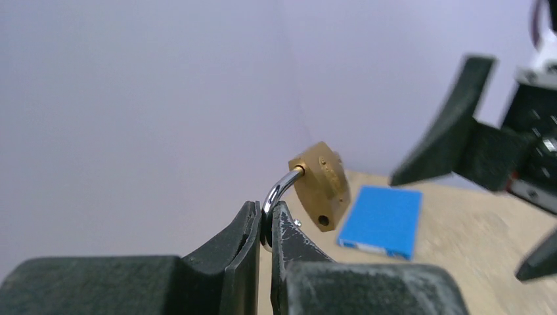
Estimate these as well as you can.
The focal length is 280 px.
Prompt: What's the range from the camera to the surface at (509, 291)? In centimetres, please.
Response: 49.6 cm from the camera.

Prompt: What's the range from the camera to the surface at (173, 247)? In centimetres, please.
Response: 57.1 cm from the camera.

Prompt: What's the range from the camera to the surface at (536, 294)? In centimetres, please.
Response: 48.3 cm from the camera.

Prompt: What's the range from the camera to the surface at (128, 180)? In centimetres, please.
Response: 47.9 cm from the camera.

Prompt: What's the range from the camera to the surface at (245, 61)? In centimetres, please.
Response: 65.3 cm from the camera.

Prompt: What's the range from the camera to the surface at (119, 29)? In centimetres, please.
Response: 43.1 cm from the camera.

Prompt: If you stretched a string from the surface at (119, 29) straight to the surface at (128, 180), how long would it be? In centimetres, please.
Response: The distance is about 24.1 cm.

